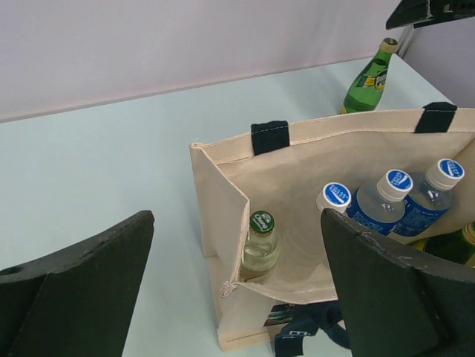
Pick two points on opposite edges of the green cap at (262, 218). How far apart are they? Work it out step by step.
Physical span ~ 2.5 cm
Endpoints: (262, 210), (262, 233)
Apparent span = 233 - 210 = 23 px
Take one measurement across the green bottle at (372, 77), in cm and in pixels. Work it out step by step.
Physical span ~ 5.2 cm
Endpoints: (361, 72), (384, 84)
Apparent span = sqrt((384 - 361)**2 + (84 - 72)**2) = 26 px
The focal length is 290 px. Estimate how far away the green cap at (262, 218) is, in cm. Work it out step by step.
Distance from the camera = focal length * physical span / apparent span = 290 * 2.5 / 23 = 31.5 cm
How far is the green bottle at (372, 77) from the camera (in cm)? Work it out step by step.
Distance from the camera = focal length * physical span / apparent span = 290 * 5.2 / 26 = 58.0 cm
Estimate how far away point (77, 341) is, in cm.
8.1
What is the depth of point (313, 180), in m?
0.362
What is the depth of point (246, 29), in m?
0.648
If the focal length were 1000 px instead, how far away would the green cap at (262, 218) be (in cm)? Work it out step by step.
Distance from the camera = focal length * physical span / apparent span = 1000 * 2.5 / 23 = 108.7 cm
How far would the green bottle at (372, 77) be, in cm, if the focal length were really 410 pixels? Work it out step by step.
Distance from the camera = focal length * physical span / apparent span = 410 * 5.2 / 26 = 82.0 cm
